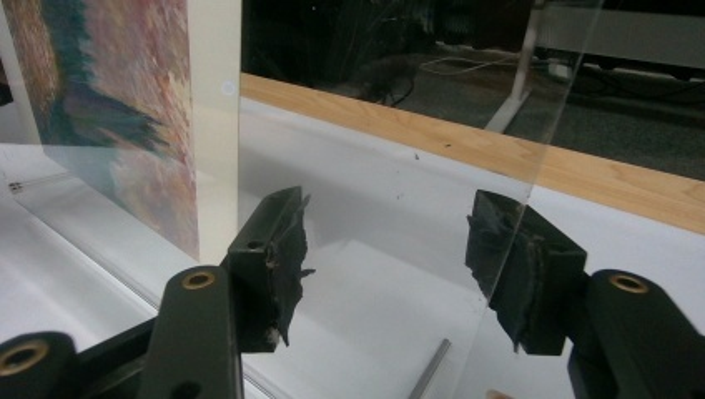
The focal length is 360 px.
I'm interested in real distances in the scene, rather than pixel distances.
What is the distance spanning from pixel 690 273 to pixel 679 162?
4.512 feet

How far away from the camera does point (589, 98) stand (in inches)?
61.36

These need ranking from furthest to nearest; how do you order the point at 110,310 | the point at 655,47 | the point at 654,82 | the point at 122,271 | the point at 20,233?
1. the point at 654,82
2. the point at 655,47
3. the point at 20,233
4. the point at 122,271
5. the point at 110,310

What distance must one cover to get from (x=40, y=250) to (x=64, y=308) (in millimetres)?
69

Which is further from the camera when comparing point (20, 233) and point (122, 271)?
point (20, 233)

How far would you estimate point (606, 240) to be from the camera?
0.753ft

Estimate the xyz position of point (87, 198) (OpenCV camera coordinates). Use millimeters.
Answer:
(-219, 0, 297)

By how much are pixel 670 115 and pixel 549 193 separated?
1650mm

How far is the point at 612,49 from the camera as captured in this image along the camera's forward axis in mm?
1355

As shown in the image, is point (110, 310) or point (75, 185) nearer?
point (110, 310)

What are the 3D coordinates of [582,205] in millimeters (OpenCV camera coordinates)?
(163, 4, 253)

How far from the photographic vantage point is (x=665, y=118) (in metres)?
1.411

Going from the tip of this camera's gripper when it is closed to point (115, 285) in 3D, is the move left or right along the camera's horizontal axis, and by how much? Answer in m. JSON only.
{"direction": "left", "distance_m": 0.159}

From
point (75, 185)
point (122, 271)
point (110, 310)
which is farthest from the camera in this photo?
point (75, 185)

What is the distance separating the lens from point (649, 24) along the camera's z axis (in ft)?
4.108

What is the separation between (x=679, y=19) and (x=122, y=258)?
1.700 meters

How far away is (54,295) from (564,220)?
33.6 cm

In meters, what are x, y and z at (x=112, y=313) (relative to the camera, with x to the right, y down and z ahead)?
(-0.142, 0.068, 0.213)

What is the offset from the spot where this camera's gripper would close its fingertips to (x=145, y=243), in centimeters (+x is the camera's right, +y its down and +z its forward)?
(-15.4, 2.5, 14.1)

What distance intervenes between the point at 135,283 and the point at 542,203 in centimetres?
27.9

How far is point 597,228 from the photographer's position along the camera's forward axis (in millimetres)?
237

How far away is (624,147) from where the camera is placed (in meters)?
1.304

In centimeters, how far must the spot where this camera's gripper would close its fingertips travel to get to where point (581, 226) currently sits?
19.1

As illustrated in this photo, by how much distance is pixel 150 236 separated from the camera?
0.847 ft

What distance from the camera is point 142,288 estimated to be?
0.225 m

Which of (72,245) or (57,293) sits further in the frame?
(72,245)

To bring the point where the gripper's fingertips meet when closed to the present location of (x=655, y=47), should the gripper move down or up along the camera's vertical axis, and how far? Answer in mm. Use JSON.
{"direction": "up", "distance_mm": 550}
